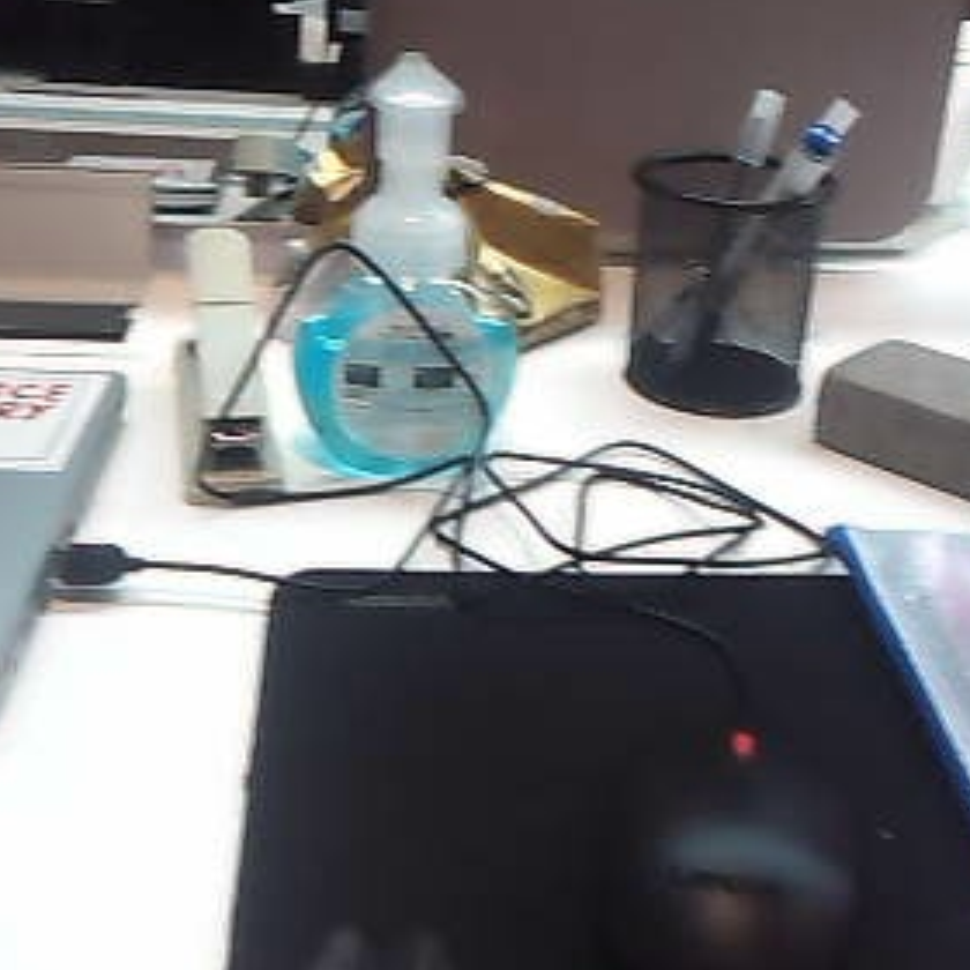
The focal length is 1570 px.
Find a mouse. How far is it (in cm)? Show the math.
Position in the image: (729, 881)
Edge pixels: (607, 866), (853, 866)
Span in the image = 853 - 607 = 246 px
Real span ≈ 5.8 cm
Depth = focal length * real span / span in the image = 1570 * 5.8 / 246 = 37.0 cm
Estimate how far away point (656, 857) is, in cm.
37.3
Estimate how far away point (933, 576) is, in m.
0.524
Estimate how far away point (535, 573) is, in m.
0.545
